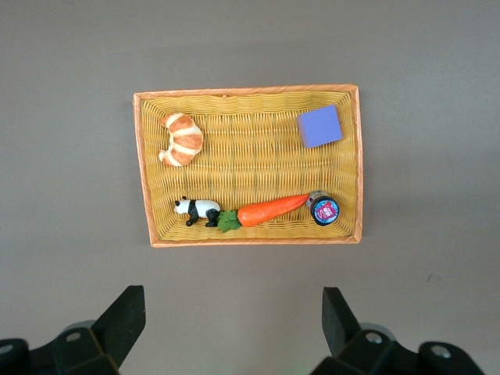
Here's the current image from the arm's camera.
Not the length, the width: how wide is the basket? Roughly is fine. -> Approximately 28 cm.
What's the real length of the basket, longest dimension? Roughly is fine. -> I'd guess 40 cm.
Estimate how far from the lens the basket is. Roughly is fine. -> It's roughly 60 cm from the lens.
